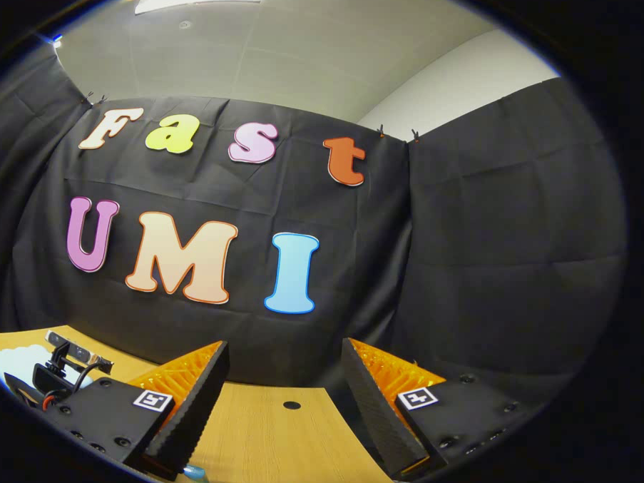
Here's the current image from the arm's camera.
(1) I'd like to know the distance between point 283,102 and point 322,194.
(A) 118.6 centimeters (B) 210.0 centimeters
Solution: B
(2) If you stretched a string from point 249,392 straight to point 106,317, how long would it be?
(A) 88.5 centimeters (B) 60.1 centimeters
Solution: B
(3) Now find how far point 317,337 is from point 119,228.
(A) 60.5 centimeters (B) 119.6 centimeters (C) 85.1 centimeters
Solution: C
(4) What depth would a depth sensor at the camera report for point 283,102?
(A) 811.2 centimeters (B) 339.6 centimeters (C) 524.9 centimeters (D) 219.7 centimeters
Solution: D
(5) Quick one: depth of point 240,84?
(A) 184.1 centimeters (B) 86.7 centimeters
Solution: A
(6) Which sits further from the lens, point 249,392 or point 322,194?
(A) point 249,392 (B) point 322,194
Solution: B
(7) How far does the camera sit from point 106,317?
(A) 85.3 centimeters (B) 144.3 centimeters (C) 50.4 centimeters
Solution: C
